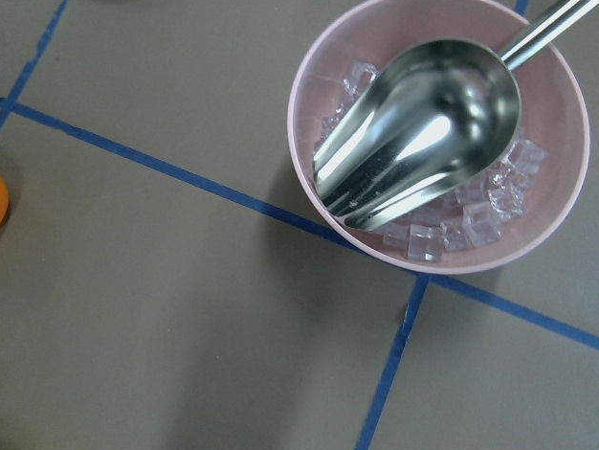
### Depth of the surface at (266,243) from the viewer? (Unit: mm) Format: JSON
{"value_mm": 377}

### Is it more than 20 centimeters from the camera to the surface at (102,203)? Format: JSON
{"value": true}

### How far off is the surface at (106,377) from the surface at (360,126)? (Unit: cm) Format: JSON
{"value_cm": 28.2}

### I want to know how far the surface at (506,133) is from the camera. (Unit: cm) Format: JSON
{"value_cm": 29.3}

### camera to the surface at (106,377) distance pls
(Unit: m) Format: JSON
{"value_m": 0.359}

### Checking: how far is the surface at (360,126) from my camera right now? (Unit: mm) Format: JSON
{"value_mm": 316}

